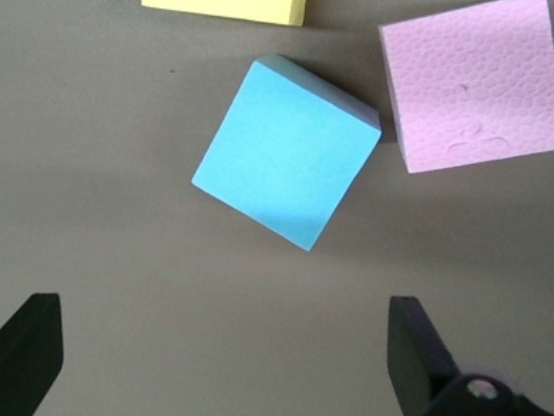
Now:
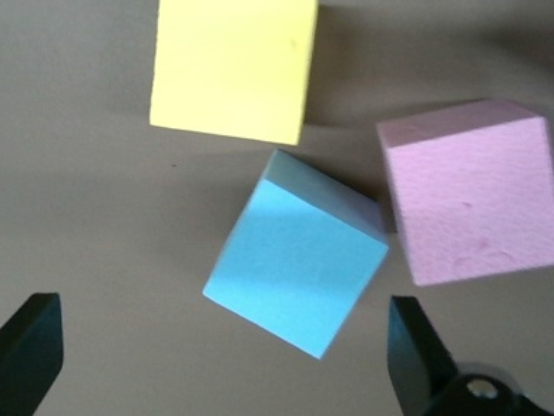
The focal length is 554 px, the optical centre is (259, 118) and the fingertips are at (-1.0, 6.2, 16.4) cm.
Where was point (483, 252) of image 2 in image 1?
[479, 138]
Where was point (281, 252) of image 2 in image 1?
[271, 140]
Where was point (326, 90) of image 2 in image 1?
out of view
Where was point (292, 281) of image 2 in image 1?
[282, 169]
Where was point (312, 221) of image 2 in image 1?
[303, 106]
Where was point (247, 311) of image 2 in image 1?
[235, 200]
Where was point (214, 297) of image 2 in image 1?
[202, 185]
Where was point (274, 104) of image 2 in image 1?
out of view
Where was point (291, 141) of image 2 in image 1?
[284, 21]
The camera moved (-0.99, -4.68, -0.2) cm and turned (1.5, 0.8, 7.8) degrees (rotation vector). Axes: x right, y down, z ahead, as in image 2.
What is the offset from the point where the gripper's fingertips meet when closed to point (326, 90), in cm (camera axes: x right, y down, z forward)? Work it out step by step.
Match in image 1: out of view, so can't triangulate
Estimated depth ≈ 27.8 cm
Right of the camera = (x - centre x) × depth / focal length = (326 - 259) × 27.8 / 554 = 3.4 cm
Down from the camera = (y - centre y) × depth / focal length = (90 - 118) × 27.8 / 554 = -1.4 cm
From the fingertips = (right, down, depth) - fingertips = (3.4, -1.4, 27.8) - (-1.0, 6.2, 16.4) = (4.4, -7.6, 11.4) cm
Is that point where the fingertips would close? no
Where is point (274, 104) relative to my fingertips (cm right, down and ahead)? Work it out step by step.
Match in image 1: out of view, so can't triangulate
Estimated depth ≈ 22.2 cm
Right of the camera = (x - centre x) × depth / focal length = (274 - 259) × 22.2 / 554 = 0.6 cm
Down from the camera = (y - centre y) × depth / focal length = (104 - 118) × 22.2 / 554 = -0.6 cm
From the fingertips = (right, down, depth) - fingertips = (0.6, -0.6, 22.2) - (-1.0, 6.2, 16.4) = (1.6, -6.8, 5.8) cm
Is that point where the fingertips would close? no
